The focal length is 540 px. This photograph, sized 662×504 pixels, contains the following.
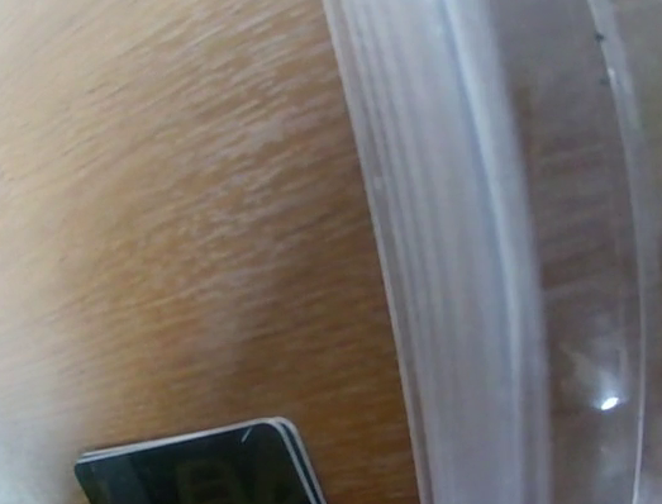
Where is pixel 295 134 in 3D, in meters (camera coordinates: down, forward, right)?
(-0.015, 0.067, -0.004)

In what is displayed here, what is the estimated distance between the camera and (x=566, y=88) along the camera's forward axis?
2.15 inches

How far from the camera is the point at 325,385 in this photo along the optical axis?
72 mm

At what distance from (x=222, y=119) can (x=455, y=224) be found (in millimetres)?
33

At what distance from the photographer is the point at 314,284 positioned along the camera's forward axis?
7.0cm

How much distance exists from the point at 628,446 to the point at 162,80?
0.08 metres

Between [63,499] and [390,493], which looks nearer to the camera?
[390,493]

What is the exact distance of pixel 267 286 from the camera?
0.07 m

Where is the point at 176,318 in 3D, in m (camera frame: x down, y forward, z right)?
(0.010, 0.078, -0.023)

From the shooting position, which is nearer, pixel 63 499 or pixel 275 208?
pixel 275 208

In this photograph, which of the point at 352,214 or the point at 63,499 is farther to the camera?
the point at 63,499

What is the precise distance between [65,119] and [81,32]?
0.050ft

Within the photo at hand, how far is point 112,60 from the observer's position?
0.242ft

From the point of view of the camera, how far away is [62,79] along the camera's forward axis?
78 millimetres

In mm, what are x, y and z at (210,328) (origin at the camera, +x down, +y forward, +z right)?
(11, 77, -18)

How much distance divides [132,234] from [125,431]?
3.7 centimetres

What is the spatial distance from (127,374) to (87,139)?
4.0 cm

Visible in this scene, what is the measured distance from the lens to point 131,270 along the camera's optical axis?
0.261 ft

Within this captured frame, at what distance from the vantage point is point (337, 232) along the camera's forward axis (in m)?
0.07

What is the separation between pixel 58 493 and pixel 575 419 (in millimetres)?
108

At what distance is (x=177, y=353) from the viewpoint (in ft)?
0.26
